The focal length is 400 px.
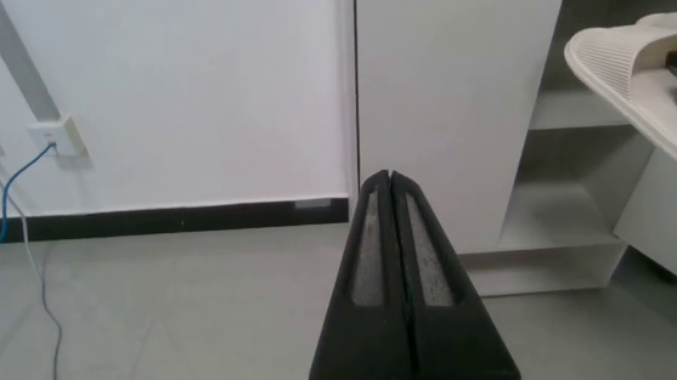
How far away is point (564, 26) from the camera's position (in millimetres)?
615

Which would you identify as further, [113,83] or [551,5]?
[113,83]

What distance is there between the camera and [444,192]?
52.9 cm

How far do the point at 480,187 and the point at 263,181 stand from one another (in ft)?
1.339

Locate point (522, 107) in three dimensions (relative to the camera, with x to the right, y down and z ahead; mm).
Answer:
(216, -97, 461)

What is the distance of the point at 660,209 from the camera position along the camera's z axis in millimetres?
528

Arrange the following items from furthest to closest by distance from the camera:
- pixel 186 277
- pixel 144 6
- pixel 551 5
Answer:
pixel 186 277 > pixel 144 6 > pixel 551 5

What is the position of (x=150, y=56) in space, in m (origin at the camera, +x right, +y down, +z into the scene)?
(-0.293, -0.208, 0.634)

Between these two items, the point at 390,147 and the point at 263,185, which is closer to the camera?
the point at 390,147

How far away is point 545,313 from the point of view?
661 mm

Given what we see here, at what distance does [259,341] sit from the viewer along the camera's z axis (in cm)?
63.1

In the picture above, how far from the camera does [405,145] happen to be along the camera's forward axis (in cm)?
48.2

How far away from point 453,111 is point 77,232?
75.1 cm

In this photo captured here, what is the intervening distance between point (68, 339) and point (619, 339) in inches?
35.42

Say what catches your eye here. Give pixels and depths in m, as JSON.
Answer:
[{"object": "white slippers", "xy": [650, 81], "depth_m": 0.295}]

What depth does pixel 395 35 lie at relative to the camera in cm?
40.6

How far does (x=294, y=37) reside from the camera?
2.053ft

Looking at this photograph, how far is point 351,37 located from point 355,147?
128 millimetres
